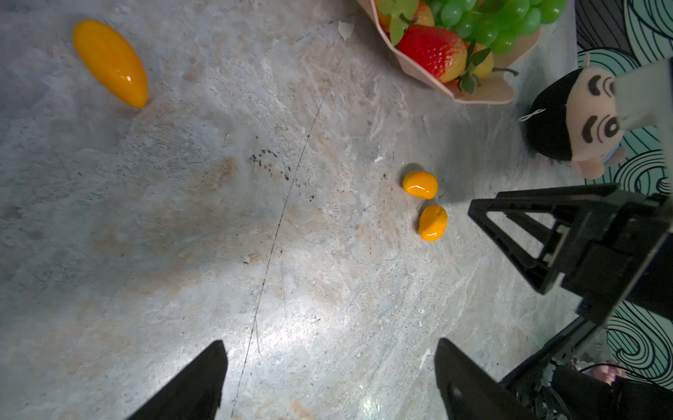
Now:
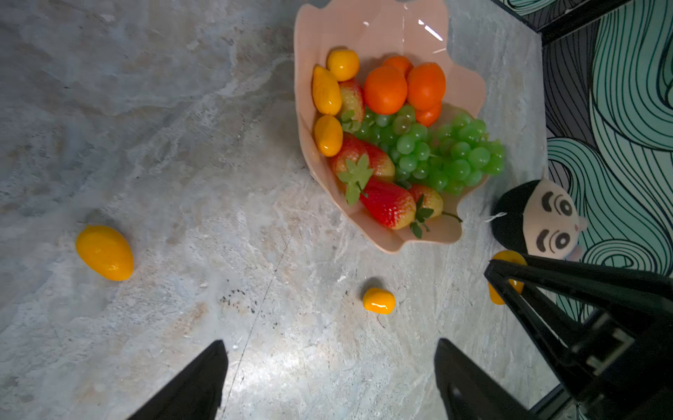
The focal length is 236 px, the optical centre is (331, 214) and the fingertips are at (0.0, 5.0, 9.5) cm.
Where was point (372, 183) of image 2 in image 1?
[414, 26]
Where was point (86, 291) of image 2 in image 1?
[93, 118]
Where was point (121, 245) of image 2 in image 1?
[130, 50]
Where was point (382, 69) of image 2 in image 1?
out of view
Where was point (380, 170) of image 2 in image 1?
[421, 18]
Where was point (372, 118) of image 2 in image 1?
out of view
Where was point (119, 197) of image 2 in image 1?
[122, 11]
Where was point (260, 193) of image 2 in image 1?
[285, 42]
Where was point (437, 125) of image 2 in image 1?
out of view
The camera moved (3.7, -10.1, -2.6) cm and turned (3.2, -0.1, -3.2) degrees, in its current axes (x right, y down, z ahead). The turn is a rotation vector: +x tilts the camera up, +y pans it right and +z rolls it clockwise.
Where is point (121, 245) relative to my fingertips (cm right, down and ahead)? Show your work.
Match in image 1: (130, 50)
Lens distortion: small
Corrected for the turn = (130, 50) rotated by (-3.2, 0.1, 3.2) degrees = (147, 59)
Disparity in y = 59 - 245 = -186 px
Pixels from centre = 59 - 214 = -155 px
Depth = (focal length * move down - pixels from centre * move ahead) / disparity = (236 * (-10.1) - (-155) * (-2.6)) / (-186) = (-2383.6 - 403) / (-186) = -2786.6 / (-186) = 15.0 cm
Right of the camera ~ -13.3 cm
Down from the camera ~ 1.8 cm
From the fingertips = (right, down, depth) - fingertips = (-13.3, 1.8, 15.0) - (0.0, 5.0, 9.5) = (-13.3, -3.2, 5.5) cm
Between the fingers? no
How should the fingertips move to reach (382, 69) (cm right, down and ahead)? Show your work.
Match in image 1: out of view, so can't triangulate
Depth ~ 22.7 cm
Right of the camera ~ 5.0 cm
Down from the camera ~ -13.1 cm
From the fingertips = (right, down, depth) - fingertips = (5.0, -13.1, 22.7) - (0.0, 5.0, 9.5) = (5.0, -18.1, 13.2) cm
Between the fingers? no
